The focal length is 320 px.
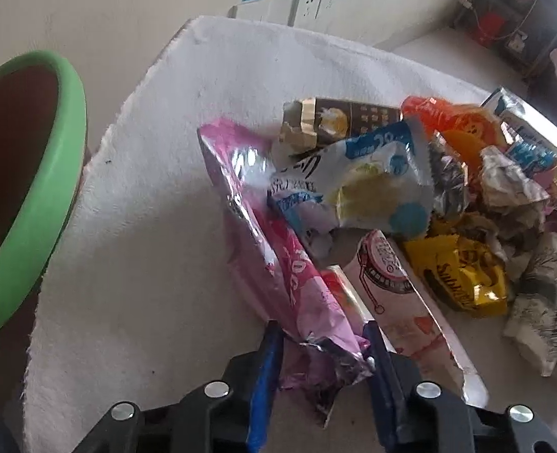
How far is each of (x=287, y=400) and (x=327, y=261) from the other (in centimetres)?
7.2

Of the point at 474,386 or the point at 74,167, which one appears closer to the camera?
the point at 474,386

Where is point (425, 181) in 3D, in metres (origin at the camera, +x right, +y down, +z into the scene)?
(0.075, -0.024, 0.149)

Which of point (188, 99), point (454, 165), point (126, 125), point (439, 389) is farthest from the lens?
point (188, 99)

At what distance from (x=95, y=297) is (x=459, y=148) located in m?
0.257

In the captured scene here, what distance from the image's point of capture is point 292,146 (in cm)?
19.0

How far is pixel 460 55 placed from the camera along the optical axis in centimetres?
136.8

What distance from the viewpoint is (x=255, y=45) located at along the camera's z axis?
26.6cm

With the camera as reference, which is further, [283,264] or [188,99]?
[188,99]

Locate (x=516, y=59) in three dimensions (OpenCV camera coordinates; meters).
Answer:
(1.579, -1.235, 1.486)

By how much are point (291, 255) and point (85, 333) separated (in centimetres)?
11.4

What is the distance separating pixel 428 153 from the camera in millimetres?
155

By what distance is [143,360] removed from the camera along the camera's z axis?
13.4cm

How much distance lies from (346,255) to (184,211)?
0.093 metres

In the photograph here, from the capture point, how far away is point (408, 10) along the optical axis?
990 mm

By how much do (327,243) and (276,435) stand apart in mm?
99

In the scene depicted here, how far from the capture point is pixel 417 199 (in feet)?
0.495

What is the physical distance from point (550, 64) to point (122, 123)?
7.449ft

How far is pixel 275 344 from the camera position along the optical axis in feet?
0.333

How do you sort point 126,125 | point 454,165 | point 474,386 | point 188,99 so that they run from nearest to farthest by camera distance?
point 474,386 → point 454,165 → point 126,125 → point 188,99

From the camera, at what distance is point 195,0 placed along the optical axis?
36.9 centimetres

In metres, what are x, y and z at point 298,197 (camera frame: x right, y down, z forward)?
(0.010, -0.014, 0.151)
